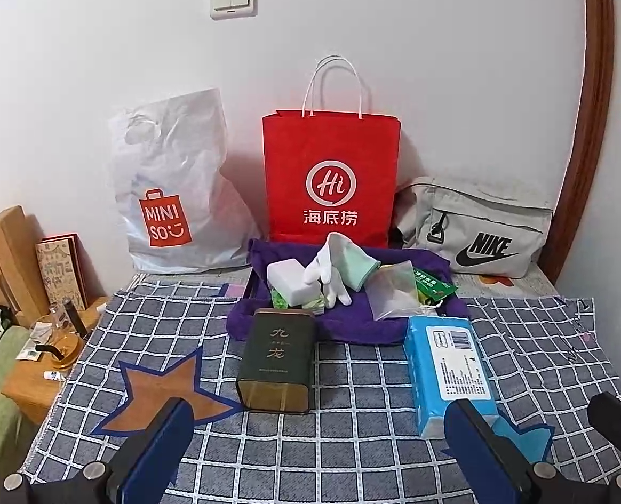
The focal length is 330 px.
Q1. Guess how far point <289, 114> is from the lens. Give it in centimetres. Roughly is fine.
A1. Around 60 cm.

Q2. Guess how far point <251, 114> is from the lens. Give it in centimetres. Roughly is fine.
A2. Around 62 cm.

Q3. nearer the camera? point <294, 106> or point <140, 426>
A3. Point <140, 426>.

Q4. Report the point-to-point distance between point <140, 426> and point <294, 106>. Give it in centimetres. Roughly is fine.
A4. Around 60 cm.

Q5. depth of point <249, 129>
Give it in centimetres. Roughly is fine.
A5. Around 63 cm.

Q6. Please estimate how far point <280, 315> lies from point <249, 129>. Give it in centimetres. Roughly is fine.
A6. Around 41 cm.

